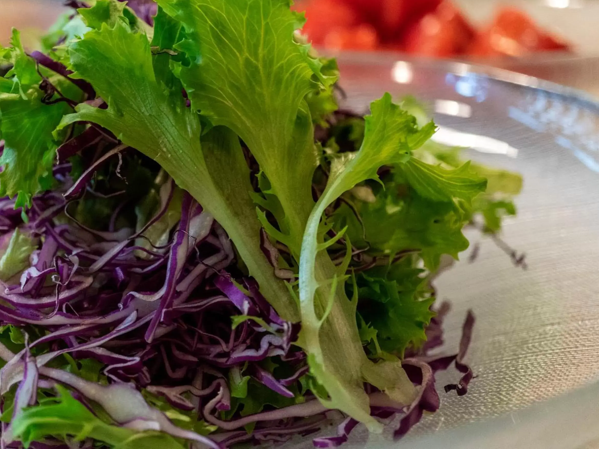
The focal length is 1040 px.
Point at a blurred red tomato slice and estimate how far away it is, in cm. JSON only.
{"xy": [514, 36], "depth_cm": 61.4}
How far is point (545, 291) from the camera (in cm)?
33.1
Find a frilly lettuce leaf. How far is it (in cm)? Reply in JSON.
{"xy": [171, 132], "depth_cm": 27.6}
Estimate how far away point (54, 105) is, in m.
0.284
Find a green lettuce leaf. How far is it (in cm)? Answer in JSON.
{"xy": [314, 286], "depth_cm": 26.4}
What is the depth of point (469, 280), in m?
0.346
